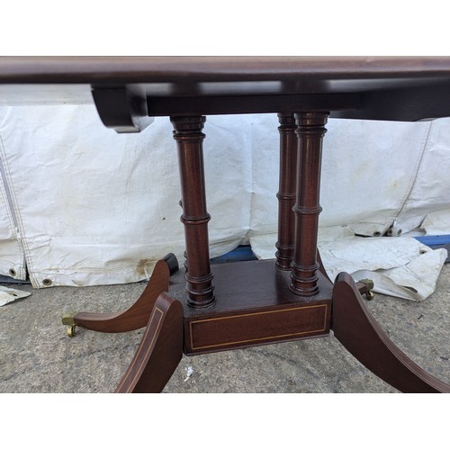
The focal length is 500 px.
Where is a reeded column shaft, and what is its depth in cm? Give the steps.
Position in the image: (193, 210)
Edge pixels: (188, 116), (201, 307)
Span in the image = sqrt((201 - 188)^2 + (307 - 116)^2) = 191 px
Actual span ≈ 38.2 cm
Depth = focal length * actual span / span in the image = 500 * 38.2 / 191 = 100.0 cm
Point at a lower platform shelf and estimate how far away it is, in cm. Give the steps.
Position in the image: (253, 309)
Edge pixels: (184, 314), (330, 303)
Span in the image = sqrt((330 - 184)^2 + (314 - 303)^2) = 146 px
Actual span ≈ 31.3 cm
Depth = focal length * actual span / span in the image = 500 * 31.3 / 146 = 107.2 cm
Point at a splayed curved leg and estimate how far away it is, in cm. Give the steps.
Position in the image: (134, 310)
Edge pixels: (69, 335), (177, 268)
Span in the image = sqrt((177 - 69)^2 + (335 - 268)^2) = 127 px
Actual span ≈ 32.2 cm
Depth = focal length * actual span / span in the image = 500 * 32.2 / 127 = 126.8 cm
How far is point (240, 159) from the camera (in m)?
1.583
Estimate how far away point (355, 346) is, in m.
1.069
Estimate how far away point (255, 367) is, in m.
1.161
